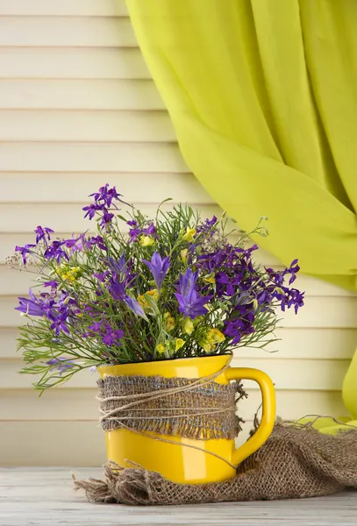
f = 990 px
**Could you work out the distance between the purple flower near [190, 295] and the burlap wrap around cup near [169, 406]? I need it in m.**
Straight line: 0.078m.

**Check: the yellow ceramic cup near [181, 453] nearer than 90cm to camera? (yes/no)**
yes

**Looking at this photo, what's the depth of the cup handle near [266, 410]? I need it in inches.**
26.6in, roughly.

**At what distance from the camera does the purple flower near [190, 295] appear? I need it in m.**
Its depth is about 0.635m.

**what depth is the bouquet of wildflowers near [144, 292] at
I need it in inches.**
26.7in or so.

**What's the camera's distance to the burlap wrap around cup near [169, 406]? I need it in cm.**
Somewhere near 65.6cm.

